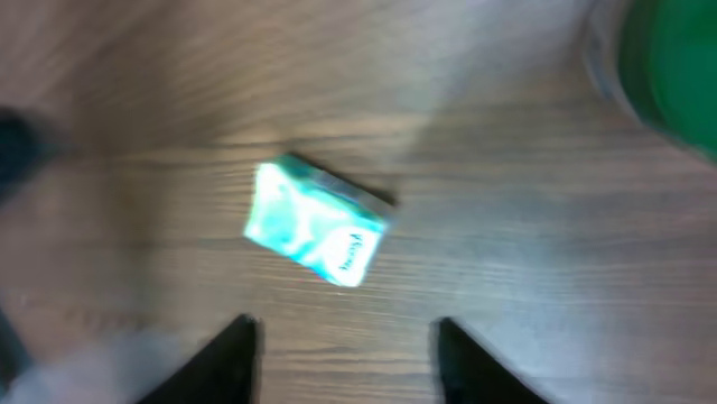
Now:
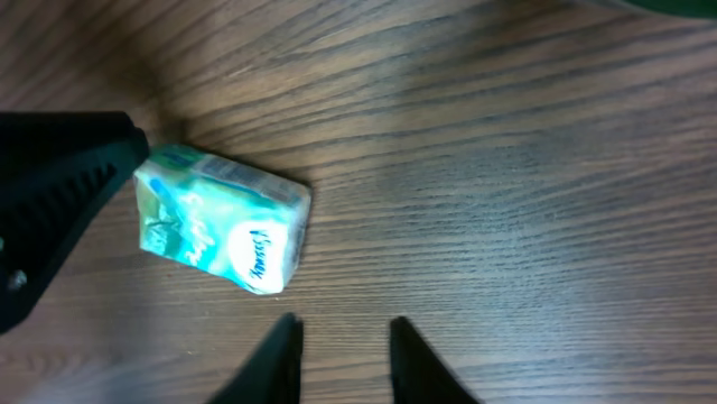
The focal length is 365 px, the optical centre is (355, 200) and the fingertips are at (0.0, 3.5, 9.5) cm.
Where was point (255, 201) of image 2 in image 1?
[358, 212]
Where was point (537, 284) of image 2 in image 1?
[561, 312]
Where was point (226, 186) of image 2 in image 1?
[338, 197]
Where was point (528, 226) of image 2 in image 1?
[564, 265]
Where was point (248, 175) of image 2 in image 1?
[352, 191]
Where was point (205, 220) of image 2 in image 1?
[312, 220]
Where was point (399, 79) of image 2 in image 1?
[487, 140]
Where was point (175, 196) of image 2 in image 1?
[293, 199]
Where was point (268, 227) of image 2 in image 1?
[364, 233]
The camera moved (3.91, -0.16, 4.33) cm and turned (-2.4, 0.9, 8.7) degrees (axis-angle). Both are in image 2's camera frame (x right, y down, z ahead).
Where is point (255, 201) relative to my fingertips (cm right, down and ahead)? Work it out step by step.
Same point in image 1: (358, 212)
Lens distortion: small
Corrected for the turn = (358, 212) rotated by (2.4, -0.9, -8.7) degrees = (353, 197)
Shift in x = 353 - 255 = 98 px
Pixels from centre = 353 - 355 = -2 px
Depth = (focal length · move right - pixels from centre · move ahead) / shift = (365 · 3.91 - (-2) · 4.33) / 98 = (1427.15 - (-8.66)) / 98 = 1435.81 / 98 = 14.7 cm
Right of the camera = (x - centre x) · depth / focal length = (255 - 355) · 14.7 / 365 = -4.0 cm
Down from the camera = (y - centre y) · depth / focal length = (201 - 200) · 14.7 / 365 = 0.0 cm
From the fingertips = (right, down, depth) - fingertips = (-4.0, 0.0, 14.7) - (0.0, 3.5, 9.5) = (-4.0, -3.5, 5.2) cm
Between the fingers? no
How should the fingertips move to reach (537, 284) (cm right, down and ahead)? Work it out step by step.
Same point in image 1: (561, 312)
Lens distortion: small, but the point shifts too little to triangulate reliably
Depth ≈ 15.5 cm
Right of the camera = (x - centre x) · depth / focal length = (537 - 355) · 15.5 / 365 = 7.7 cm
Down from the camera = (y - centre y) · depth / focal length = (284 - 200) · 15.5 / 365 = 3.6 cm
From the fingertips = (right, down, depth) - fingertips = (7.7, 3.6, 15.5) - (0.0, 3.5, 9.5) = (7.7, 0.1, 6.0) cm
Between the fingers? no
